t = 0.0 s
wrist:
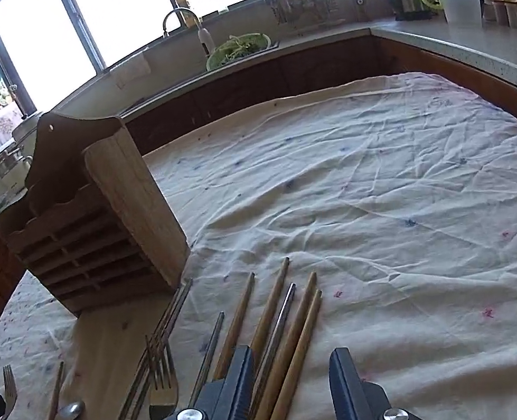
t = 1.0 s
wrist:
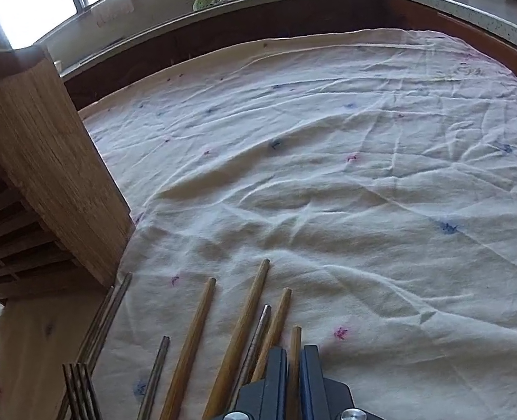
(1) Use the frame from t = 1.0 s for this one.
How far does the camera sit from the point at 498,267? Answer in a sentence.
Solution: Its depth is about 4.7 inches.
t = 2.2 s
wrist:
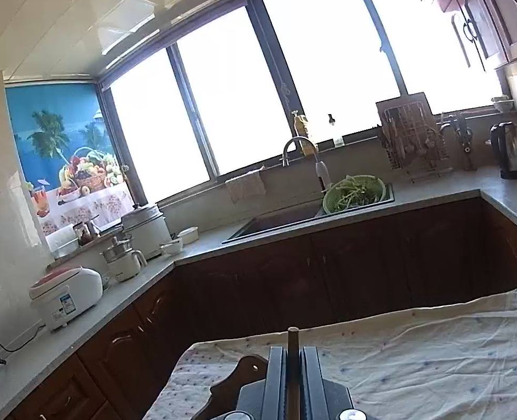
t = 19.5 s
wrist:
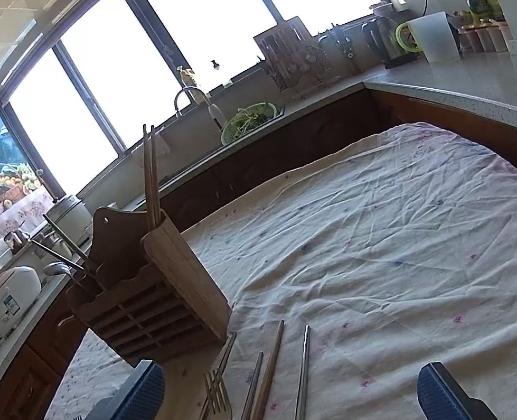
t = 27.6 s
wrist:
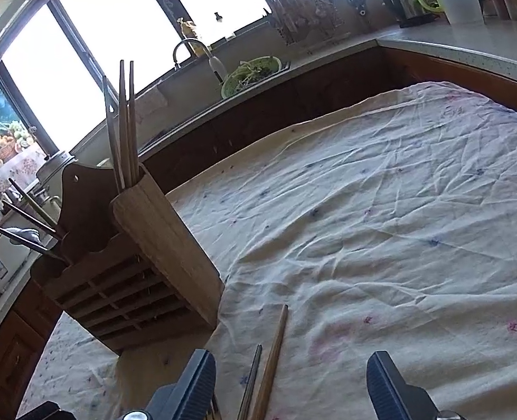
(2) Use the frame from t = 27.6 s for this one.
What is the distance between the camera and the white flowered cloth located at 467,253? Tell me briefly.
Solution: About 7.5 inches from the camera.
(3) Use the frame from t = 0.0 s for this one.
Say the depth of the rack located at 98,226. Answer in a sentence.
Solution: It's 8.8 inches away.
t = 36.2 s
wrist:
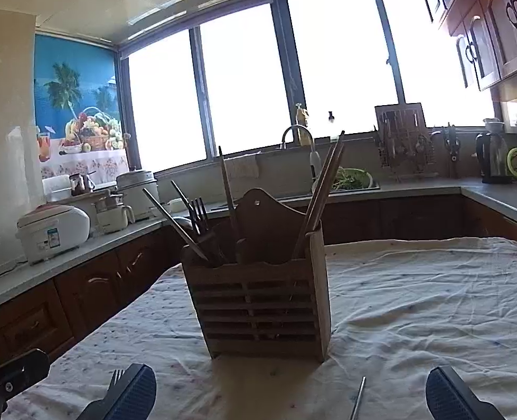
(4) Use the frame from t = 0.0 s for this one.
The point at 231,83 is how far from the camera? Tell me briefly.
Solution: About 46.4 inches from the camera.
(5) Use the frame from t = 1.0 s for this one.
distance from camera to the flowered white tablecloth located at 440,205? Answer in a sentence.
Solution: I'd estimate 6.2 inches.
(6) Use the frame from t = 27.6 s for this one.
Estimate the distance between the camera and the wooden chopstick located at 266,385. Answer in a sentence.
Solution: The camera is 7.5 inches from the wooden chopstick located at 266,385.
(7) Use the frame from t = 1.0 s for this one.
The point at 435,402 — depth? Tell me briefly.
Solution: Approximately 3.5 inches.
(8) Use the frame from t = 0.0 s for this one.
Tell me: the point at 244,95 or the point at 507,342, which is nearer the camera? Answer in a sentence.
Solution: The nearer one is the point at 507,342.
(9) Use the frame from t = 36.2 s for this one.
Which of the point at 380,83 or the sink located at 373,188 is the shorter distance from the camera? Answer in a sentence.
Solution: The sink located at 373,188 is the nearer one.
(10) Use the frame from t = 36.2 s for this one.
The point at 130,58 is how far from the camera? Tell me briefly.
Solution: Roughly 94.5 inches from the viewpoint.
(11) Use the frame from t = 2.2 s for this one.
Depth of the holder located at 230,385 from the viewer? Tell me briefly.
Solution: 12.4 inches, roughly.
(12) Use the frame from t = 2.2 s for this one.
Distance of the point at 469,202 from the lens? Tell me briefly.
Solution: Roughly 40.8 inches.
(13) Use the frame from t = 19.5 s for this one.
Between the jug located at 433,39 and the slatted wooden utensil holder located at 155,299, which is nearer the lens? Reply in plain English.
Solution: The slatted wooden utensil holder, by the look of it.
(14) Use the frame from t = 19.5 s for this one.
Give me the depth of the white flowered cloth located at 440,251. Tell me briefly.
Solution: Estimated at 10.1 inches.
